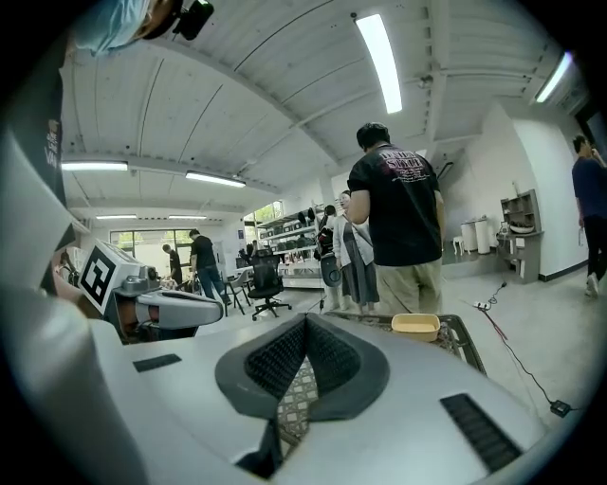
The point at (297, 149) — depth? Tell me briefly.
Estimated at 2.5 metres.

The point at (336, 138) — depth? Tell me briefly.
Estimated at 2.3 metres.

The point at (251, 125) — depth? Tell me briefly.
Estimated at 1.7 metres.

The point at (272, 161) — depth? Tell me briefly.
Estimated at 2.7 metres.

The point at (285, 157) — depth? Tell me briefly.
Estimated at 2.7 metres.

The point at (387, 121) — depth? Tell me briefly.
Estimated at 1.8 metres.

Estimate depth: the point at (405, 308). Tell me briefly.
Maybe 0.7 metres.

